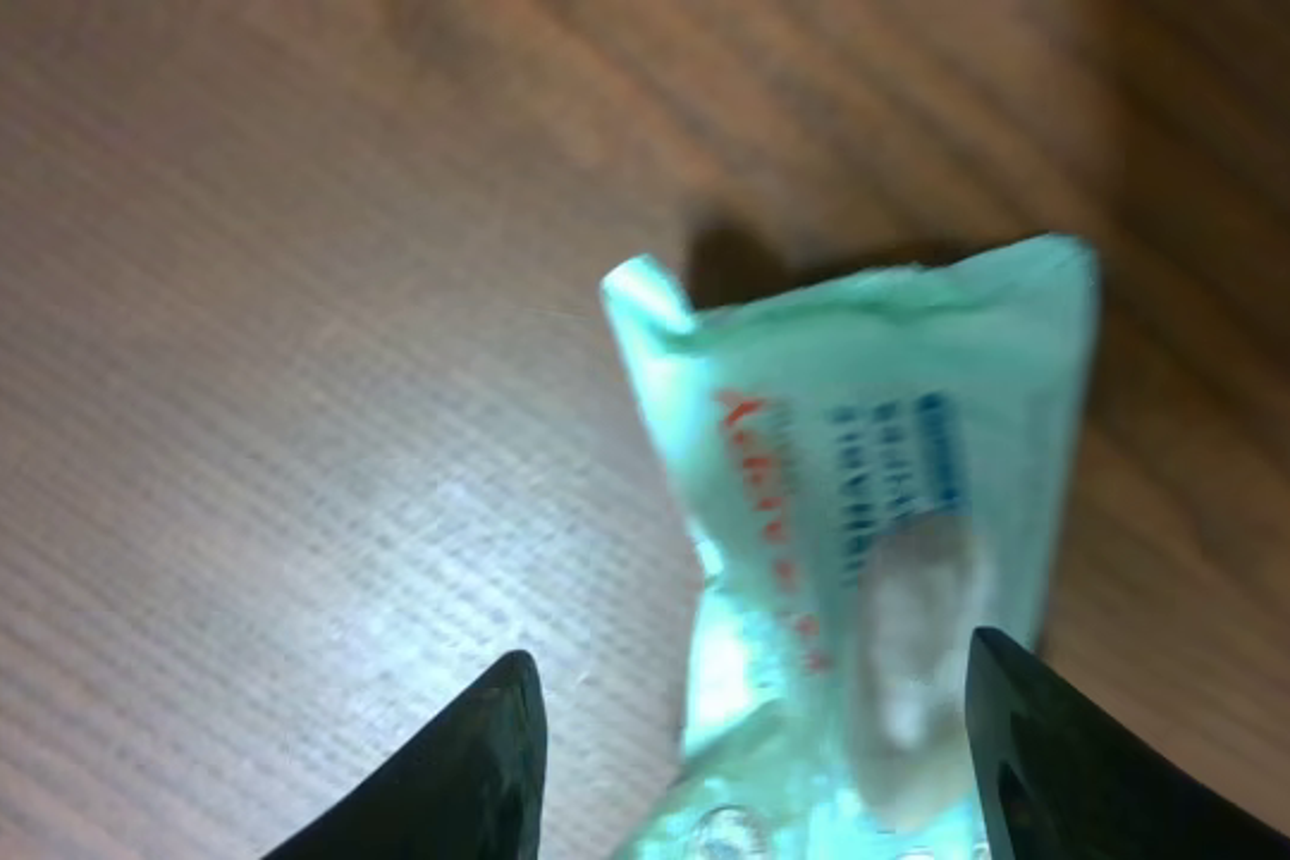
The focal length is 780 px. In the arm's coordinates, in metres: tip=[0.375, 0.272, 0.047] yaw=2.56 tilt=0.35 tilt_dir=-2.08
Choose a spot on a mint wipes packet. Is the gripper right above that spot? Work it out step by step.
Mint wipes packet: at (863, 402)
Going straight down, the gripper lands at: (737, 667)
Gap right in the picture ≈ 0.016 m
Gap up in the picture ≈ 0.037 m
Picture right, in the arm's axes = (cos(yaw), sin(yaw)) = (cos(2.56), sin(2.56)) = (-0.836, 0.549)
Picture up, in the arm's axes = (-sin(yaw), cos(yaw)) = (-0.549, -0.836)
Move = gap right × picture right + gap up × picture up = 0.016 × (-0.836, 0.549) + 0.037 × (-0.549, -0.836) = (-0.034, -0.022) m
Target = tip + move = (0.375, 0.272) + (-0.034, -0.022) = (0.341, 0.250) m
Length of the move = √((-0.034)² + (-0.022)²) = 0.040 m
Lined up (within 0.02 m)? 0.040 ≥ 0.02, so no
